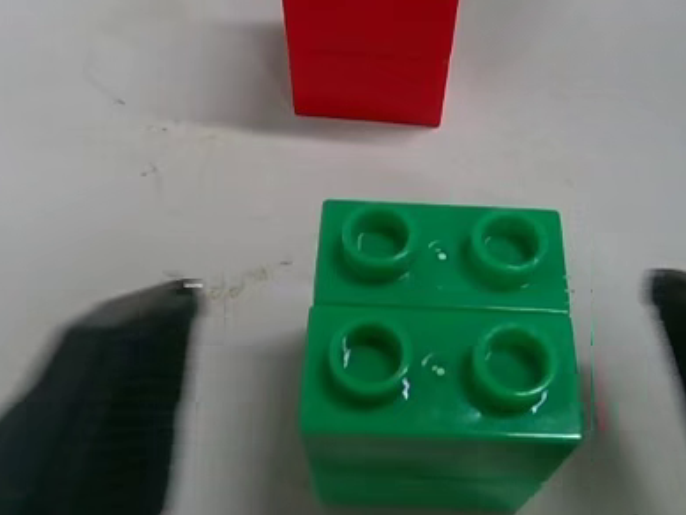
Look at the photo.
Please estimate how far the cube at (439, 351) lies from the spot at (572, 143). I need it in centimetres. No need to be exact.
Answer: I'd say 7 centimetres.
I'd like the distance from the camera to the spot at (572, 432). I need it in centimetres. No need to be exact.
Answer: 8 centimetres, roughly.
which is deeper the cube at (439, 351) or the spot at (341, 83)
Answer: The spot at (341, 83) is more distant.
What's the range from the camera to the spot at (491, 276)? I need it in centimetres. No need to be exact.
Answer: Maybe 9 centimetres.
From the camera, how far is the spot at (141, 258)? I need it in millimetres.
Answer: It's roughly 117 millimetres from the lens.
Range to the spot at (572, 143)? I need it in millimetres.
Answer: 131 millimetres, roughly.
